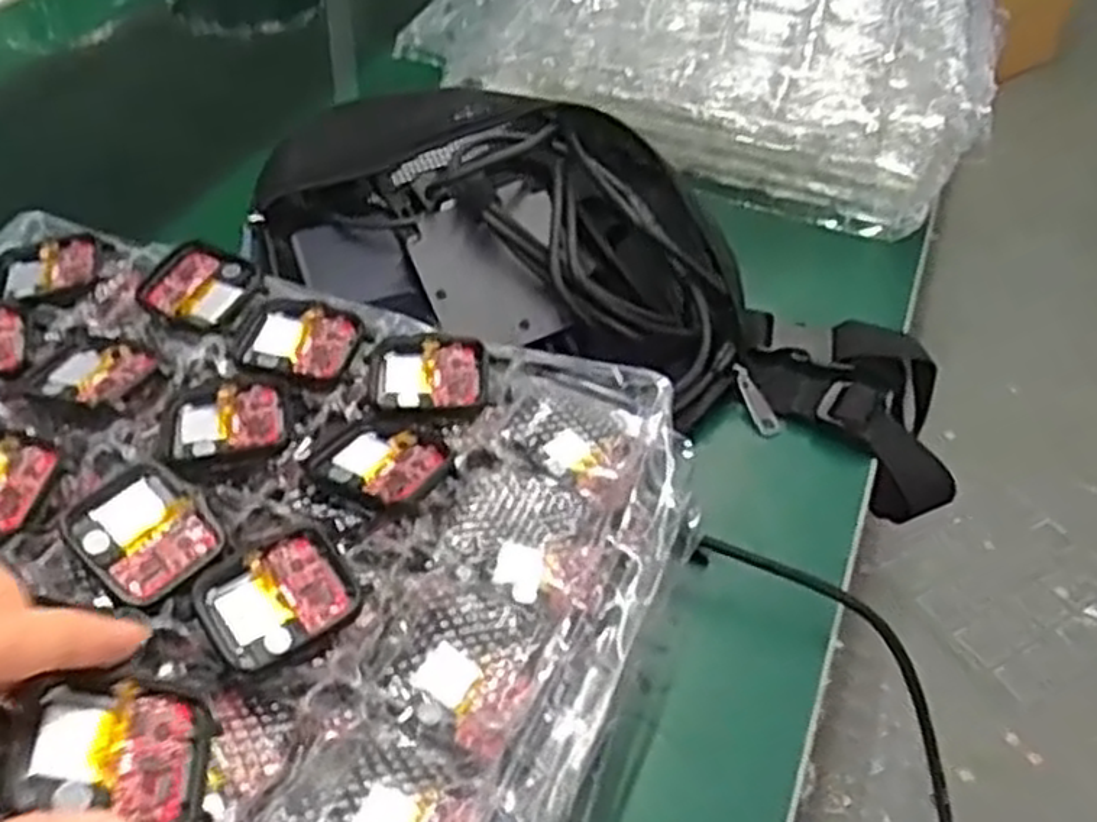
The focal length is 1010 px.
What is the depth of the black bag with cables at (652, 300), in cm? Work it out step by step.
Edge pixels: (249, 201), (956, 488)
Real size ≈ 41.4 cm
Size in the image = √((956 - 249)² + (488 - 201)²) = 763 px
Depth = focal length × real size / size in the image = 1010 × 41.4 / 763 = 54.8 cm
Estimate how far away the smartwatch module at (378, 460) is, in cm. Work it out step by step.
Edge pixels: (305, 465), (451, 465)
Real size ≈ 4.9 cm
Size in the image = 451 - 305 = 146 px
Depth = focal length × real size / size in the image = 1010 × 4.9 / 146 = 33.9 cm
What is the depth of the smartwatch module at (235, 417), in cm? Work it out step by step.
Edge pixels: (169, 424), (288, 418)
Real size ≈ 4.1 cm
Size in the image = √((288 - 169)² + (424 - 418)²) = 119 px
Depth = focal length × real size / size in the image = 1010 × 4.1 / 119 = 34.8 cm
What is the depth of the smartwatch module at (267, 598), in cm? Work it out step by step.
Edge pixels: (210, 642), (340, 554)
Real size ≈ 4.7 cm
Size in the image = √((340 - 210)² + (642 - 554)²) = 157 px
Depth = focal length × real size / size in the image = 1010 × 4.7 / 157 = 30.2 cm
